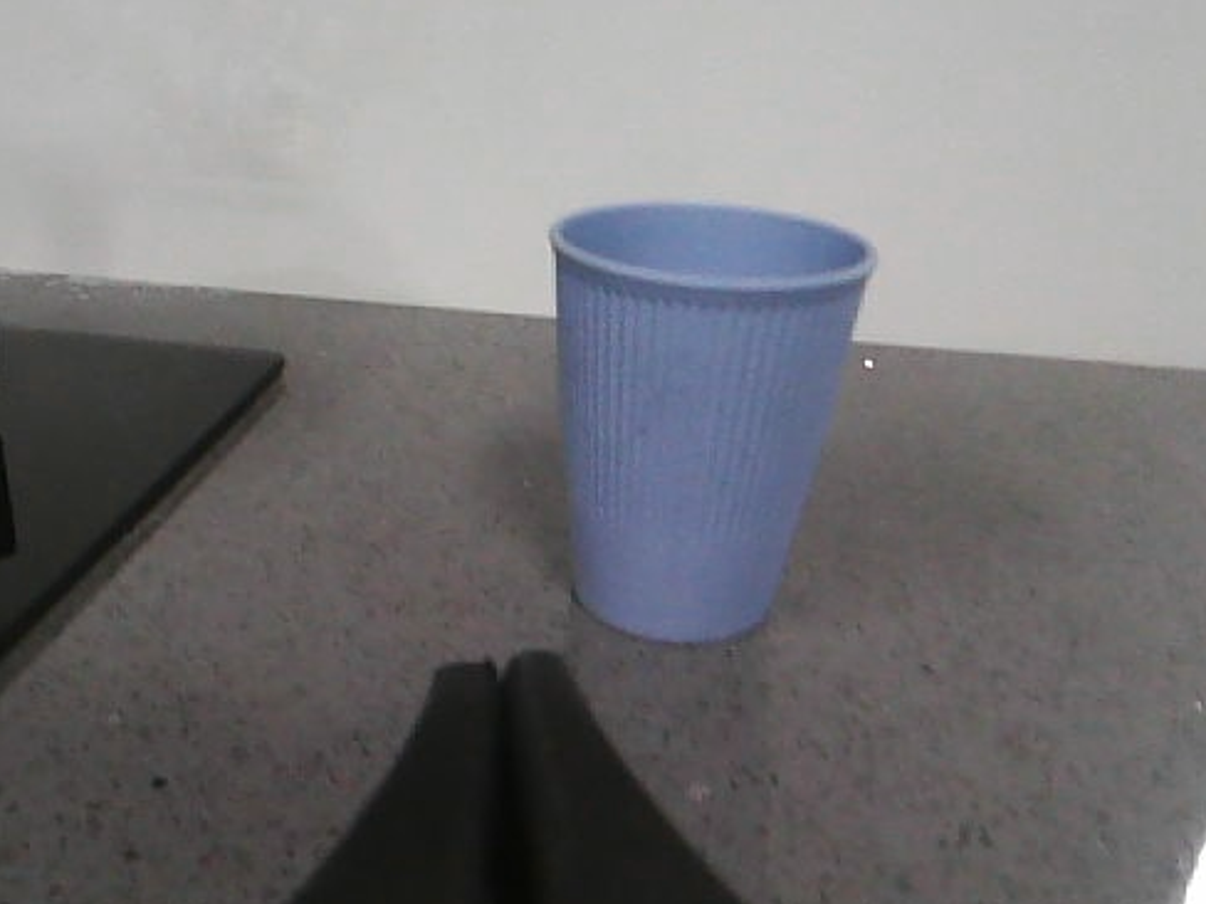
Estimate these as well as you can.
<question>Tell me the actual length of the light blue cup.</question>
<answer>12.2 centimeters</answer>
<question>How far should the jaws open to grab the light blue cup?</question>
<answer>6.6 centimeters</answer>
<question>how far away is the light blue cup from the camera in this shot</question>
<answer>28.8 centimeters</answer>
